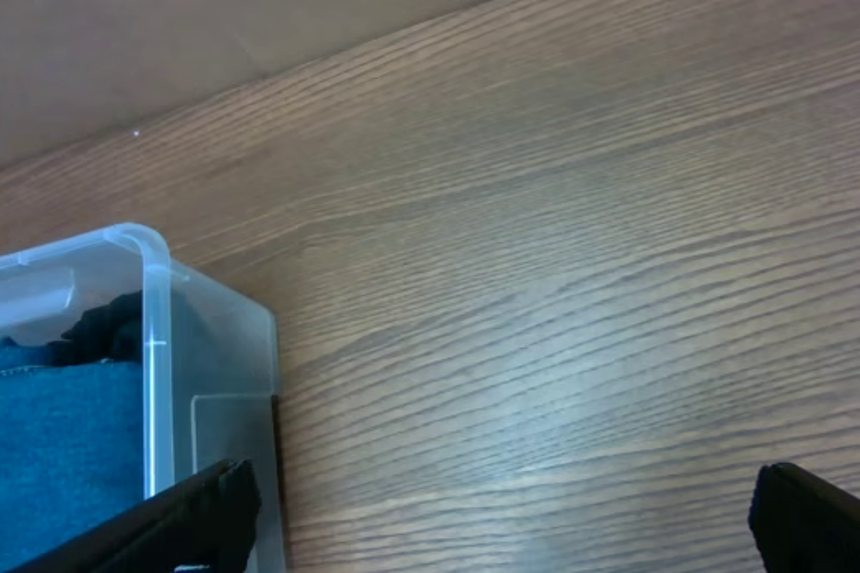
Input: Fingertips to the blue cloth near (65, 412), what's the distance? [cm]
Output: 30.4 centimeters away.
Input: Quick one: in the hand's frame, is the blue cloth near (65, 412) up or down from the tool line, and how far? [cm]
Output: Go 10.5 centimeters down.
